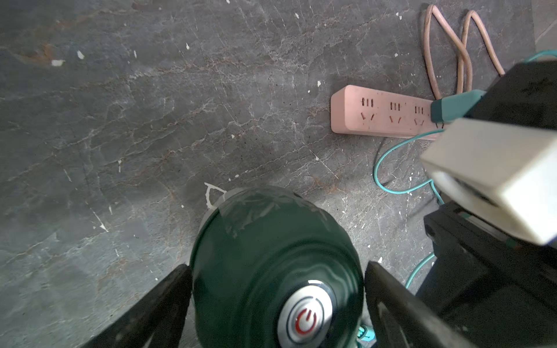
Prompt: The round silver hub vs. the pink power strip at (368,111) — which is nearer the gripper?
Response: The round silver hub

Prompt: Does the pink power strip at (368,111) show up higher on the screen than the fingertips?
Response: Yes

